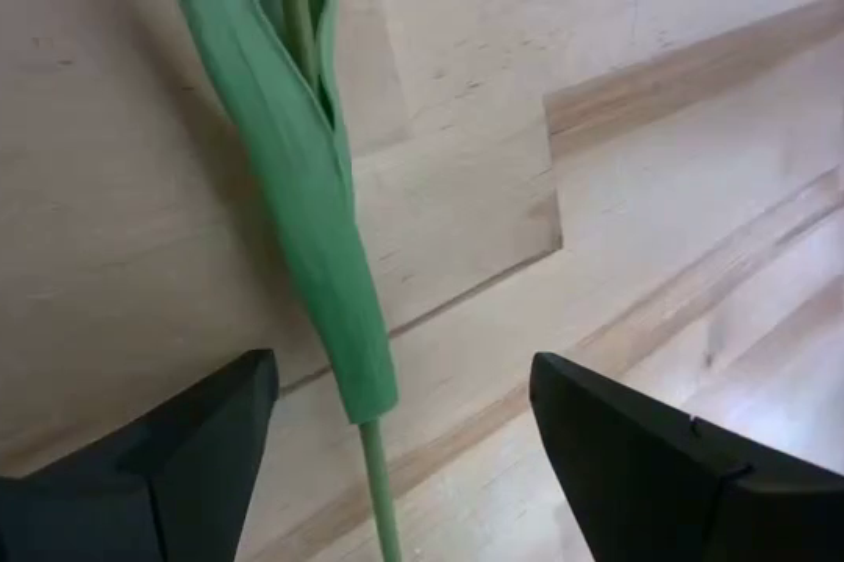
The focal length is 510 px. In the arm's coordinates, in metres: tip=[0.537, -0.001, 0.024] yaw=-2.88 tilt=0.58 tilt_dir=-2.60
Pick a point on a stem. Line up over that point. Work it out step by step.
Stem: pixel (371, 434)
Spot straight below the gripper: (402, 373)
Offset right in the picture ≈ -0.006 m
Offset up in the picture ≈ -0.014 m
Picture right, in the arm's axes = (cos(yaw), sin(yaw)) = (cos(-2.88), sin(-2.88)) = (-0.966, -0.259)
Picture up, in the arm's axes = (-sin(yaw), cos(yaw)) = (0.259, -0.966)
Move = offset right · picture right + offset up · picture up = -0.006 · (-0.966, -0.259) + (-0.014) · (0.259, -0.966) = (0.002, 0.015) m
New position = tip + move = (0.537, -0.001) + (0.002, 0.015) = (0.539, 0.014) m
Distance to move = √(0.002² + 0.015²) = 0.015 m
Lined up before the move (within 0.02 m)? 0.015 < 0.02, so yes
